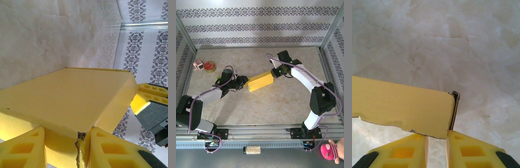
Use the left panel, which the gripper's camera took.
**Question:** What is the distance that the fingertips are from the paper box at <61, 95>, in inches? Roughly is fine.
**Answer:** 2 inches

